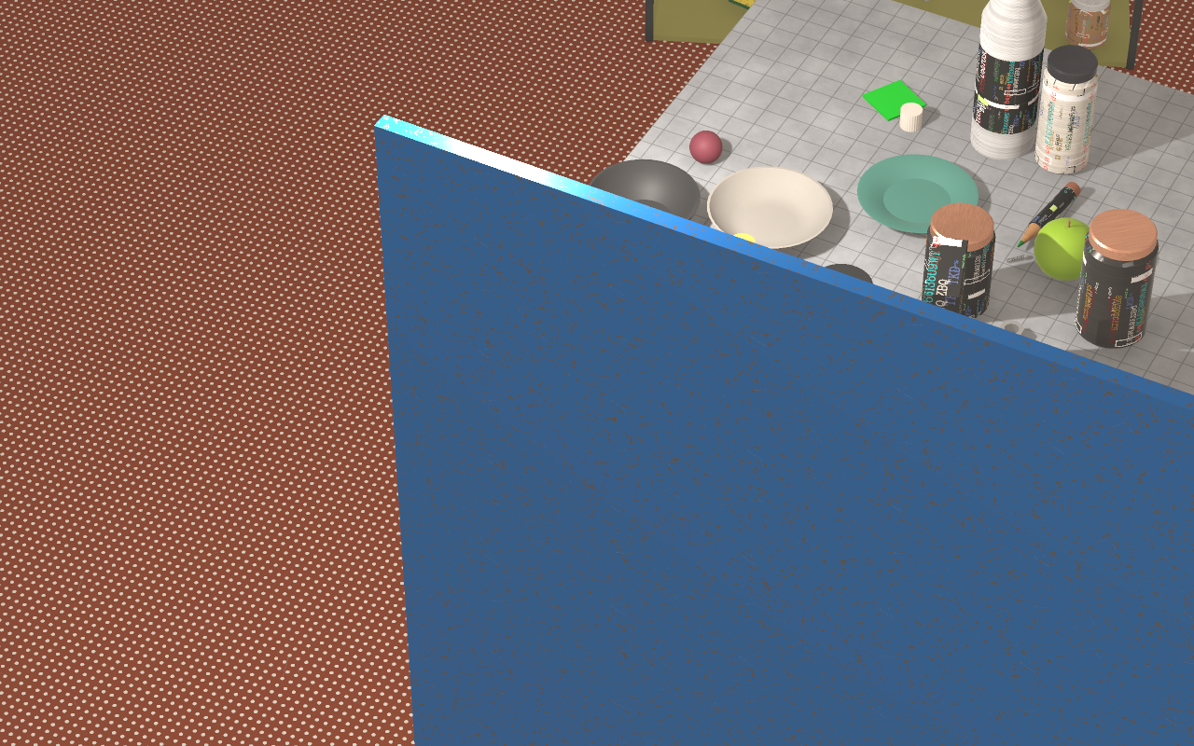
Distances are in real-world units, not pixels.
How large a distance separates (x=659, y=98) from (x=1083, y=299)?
1872mm

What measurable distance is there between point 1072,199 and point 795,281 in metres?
0.803

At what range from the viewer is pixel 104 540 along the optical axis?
4.790 meters

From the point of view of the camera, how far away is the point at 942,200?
394.1 centimetres

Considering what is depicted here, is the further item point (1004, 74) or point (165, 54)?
point (165, 54)

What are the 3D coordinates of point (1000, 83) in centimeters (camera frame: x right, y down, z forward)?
(47.5, -34.1, 392.2)

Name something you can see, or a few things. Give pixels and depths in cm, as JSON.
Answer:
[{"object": "plate", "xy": [913, 190], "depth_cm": 395.3}, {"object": "tile", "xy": [892, 99], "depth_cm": 407.9}]

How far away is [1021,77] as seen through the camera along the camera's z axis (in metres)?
3.914

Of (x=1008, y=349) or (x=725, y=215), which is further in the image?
(x=725, y=215)

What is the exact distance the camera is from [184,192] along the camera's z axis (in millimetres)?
5346

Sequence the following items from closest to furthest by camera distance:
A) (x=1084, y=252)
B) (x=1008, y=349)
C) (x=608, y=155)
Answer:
(x=1008, y=349)
(x=1084, y=252)
(x=608, y=155)

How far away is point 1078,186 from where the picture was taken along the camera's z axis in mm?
3938

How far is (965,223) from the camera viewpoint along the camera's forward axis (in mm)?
3730

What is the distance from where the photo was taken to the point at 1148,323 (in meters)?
3.790

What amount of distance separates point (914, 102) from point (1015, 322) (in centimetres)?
41.7

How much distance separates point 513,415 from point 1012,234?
0.699m

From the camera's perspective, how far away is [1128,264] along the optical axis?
366.7 centimetres

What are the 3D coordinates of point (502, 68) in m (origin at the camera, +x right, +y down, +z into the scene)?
(-0.158, -0.509, 5.573)
